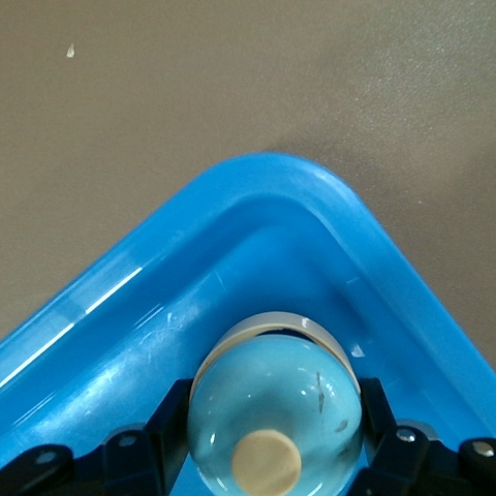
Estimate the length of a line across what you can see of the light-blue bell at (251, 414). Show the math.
Physical size ≈ 5.6 cm
Opposite edges: (188, 414), (362, 414)
Apparent size = 362 − 188 = 174 px
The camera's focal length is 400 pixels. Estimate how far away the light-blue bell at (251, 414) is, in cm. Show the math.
Depth = focal length × physical size ÷ apparent size = 400 × 5.6 ÷ 174 = 12.9 cm
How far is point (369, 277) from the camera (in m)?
0.132
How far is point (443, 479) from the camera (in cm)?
10.1
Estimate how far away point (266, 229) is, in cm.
15.4
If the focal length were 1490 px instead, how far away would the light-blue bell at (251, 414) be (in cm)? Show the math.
Depth = focal length × physical size ÷ apparent size = 1490 × 5.6 ÷ 174 = 48.0 cm
